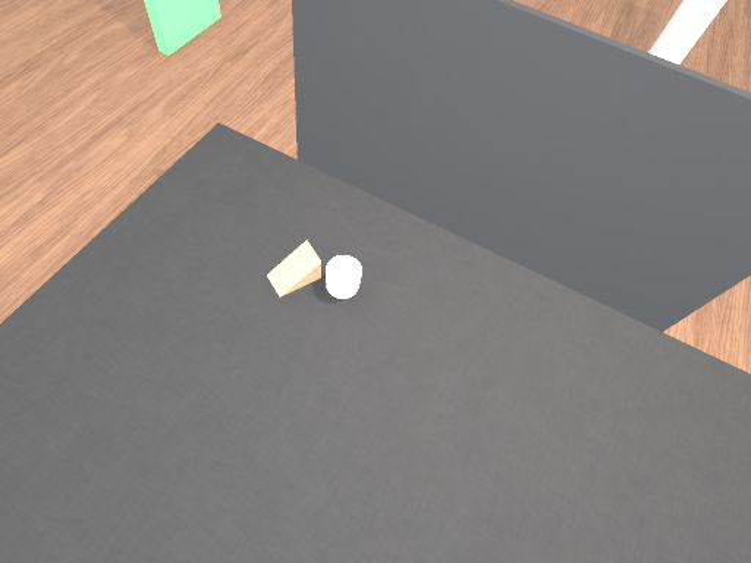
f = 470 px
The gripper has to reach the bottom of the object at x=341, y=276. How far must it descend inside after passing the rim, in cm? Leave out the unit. 4.6
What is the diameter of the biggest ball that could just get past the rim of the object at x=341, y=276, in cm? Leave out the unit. 5.2
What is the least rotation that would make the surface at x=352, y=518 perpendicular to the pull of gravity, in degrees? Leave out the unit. 0
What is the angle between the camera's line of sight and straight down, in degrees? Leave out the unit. 31
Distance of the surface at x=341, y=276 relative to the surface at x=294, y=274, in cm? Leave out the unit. 8.2
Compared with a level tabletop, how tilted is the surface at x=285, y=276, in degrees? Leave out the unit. 33
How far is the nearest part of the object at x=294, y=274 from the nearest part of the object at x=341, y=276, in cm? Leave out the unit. 1.0
